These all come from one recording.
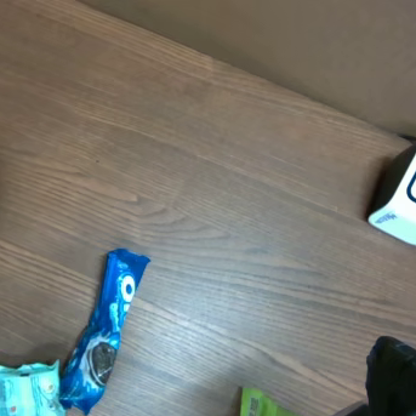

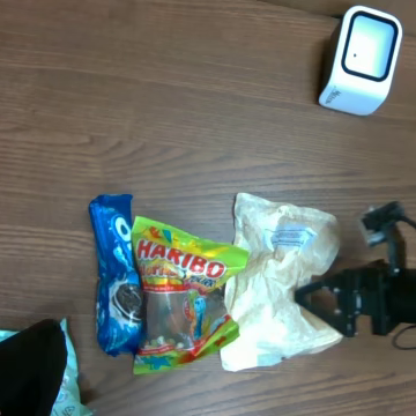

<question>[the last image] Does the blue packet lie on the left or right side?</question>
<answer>Left</answer>
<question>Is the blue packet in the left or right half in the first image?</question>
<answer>Left</answer>
